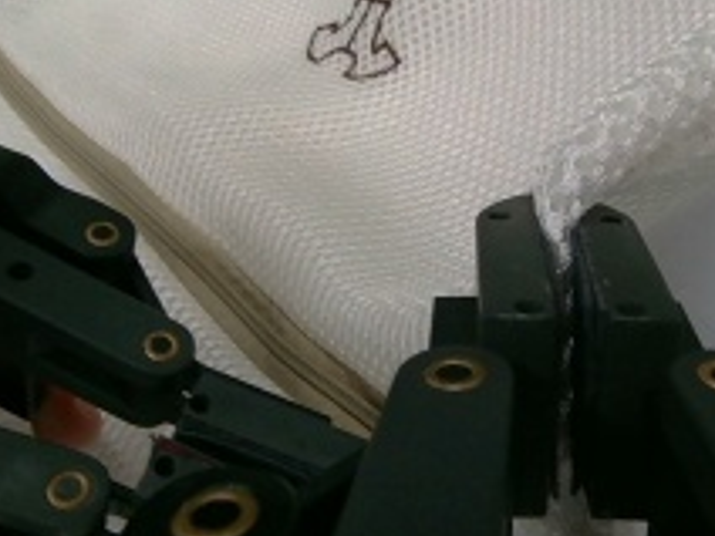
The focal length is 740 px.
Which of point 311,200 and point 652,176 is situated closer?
point 652,176

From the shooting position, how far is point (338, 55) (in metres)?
0.211

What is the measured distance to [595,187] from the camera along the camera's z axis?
4.20 inches

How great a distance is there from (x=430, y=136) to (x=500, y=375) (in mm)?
124

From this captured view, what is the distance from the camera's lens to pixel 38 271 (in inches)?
5.30

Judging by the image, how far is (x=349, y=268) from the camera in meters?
0.180

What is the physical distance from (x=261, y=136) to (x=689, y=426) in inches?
6.64

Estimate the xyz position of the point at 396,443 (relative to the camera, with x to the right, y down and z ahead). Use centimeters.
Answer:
(0.4, 1.5, 6.4)

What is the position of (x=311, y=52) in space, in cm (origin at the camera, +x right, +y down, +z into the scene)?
(-1.3, -6.4, 21.8)

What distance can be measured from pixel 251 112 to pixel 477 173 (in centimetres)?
7.6

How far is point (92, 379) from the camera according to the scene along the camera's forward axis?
0.459 feet

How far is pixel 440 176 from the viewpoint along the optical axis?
18.0 cm

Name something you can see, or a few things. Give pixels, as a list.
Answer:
- tan zipper (190, 274)

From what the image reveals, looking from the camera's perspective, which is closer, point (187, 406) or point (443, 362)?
point (443, 362)

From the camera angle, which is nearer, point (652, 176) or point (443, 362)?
point (443, 362)

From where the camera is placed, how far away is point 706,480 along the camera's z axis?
0.059 metres

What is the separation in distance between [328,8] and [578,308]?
161 mm

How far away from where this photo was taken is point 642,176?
0.116 meters
